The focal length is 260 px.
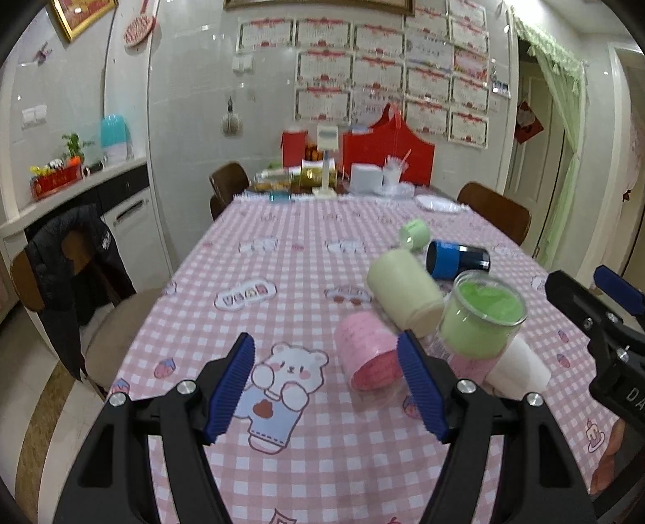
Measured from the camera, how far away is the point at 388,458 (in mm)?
176

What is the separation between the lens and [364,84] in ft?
3.421

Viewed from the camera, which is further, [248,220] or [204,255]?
[248,220]

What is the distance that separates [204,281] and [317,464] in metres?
0.331

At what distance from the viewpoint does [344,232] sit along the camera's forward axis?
587mm

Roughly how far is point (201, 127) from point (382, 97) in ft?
3.089

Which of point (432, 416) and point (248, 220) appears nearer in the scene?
point (432, 416)

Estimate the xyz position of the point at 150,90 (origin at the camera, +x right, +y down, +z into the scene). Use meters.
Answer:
(-0.945, -0.956, 0.931)

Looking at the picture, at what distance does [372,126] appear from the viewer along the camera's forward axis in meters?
1.151

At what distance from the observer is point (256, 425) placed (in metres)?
0.201

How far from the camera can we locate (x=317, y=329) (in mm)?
321

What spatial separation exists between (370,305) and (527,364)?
23.4 centimetres

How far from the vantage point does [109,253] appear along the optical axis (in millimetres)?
689

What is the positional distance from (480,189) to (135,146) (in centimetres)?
179.4

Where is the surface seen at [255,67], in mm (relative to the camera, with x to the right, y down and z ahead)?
(-331, -962, 968)

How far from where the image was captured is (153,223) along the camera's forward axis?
126.3cm

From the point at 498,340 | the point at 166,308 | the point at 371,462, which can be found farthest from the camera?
the point at 166,308

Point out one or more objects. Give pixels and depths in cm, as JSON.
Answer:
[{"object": "pink cup", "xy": [371, 358], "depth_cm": 21.8}, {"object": "cream cup", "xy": [404, 291], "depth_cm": 29.7}]
